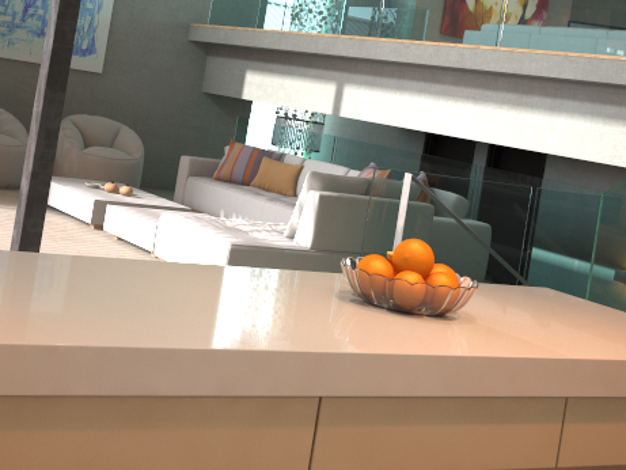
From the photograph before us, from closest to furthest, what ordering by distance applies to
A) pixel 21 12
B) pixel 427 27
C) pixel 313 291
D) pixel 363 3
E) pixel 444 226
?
pixel 313 291
pixel 444 226
pixel 427 27
pixel 363 3
pixel 21 12

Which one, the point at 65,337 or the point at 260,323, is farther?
the point at 260,323

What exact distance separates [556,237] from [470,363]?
6193 mm

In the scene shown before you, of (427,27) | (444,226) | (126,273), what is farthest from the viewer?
(427,27)

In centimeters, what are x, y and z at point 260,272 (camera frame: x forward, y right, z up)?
(293, -13, -9)

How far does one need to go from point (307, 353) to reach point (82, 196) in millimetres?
8009

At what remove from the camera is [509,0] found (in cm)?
967

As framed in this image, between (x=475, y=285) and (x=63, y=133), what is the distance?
9771mm

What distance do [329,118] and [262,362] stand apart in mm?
12803

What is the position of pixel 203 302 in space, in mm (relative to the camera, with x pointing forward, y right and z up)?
(2423, -219, -131)

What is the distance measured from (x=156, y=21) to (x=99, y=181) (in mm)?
3058

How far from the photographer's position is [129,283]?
2.49 meters

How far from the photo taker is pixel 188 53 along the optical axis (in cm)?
1388

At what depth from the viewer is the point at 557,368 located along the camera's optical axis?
2480 millimetres

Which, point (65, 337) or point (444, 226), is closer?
point (65, 337)

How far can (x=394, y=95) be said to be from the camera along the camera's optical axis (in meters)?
11.0

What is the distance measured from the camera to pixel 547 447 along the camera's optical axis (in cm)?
253

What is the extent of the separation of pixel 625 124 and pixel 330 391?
7006 millimetres

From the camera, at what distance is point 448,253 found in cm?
788

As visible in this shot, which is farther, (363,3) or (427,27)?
(363,3)

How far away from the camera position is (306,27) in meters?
12.1

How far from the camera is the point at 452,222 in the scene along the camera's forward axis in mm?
7850

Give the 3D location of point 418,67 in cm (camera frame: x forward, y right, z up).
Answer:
(1073, 95, 150)
